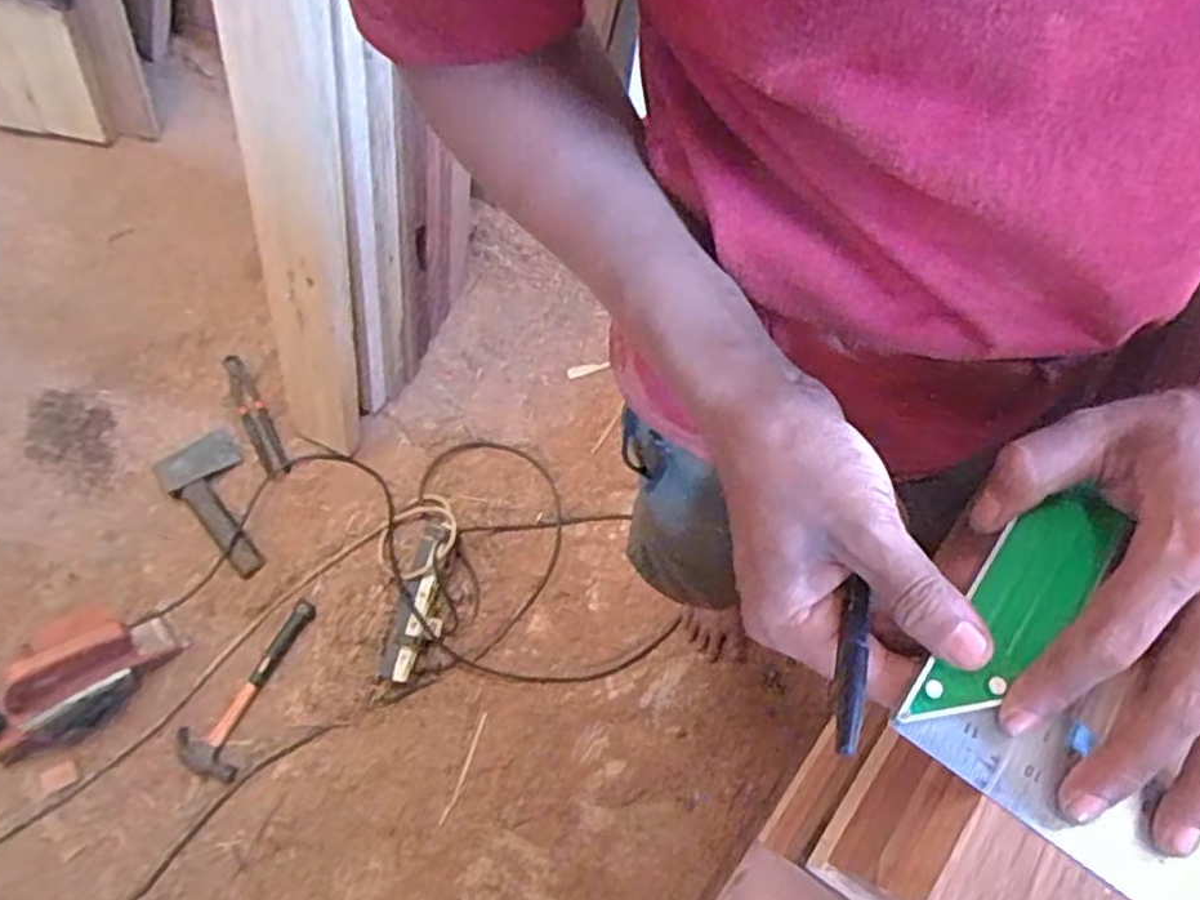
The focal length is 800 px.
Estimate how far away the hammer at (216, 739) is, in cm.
119.2
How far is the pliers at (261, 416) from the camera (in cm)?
133.7
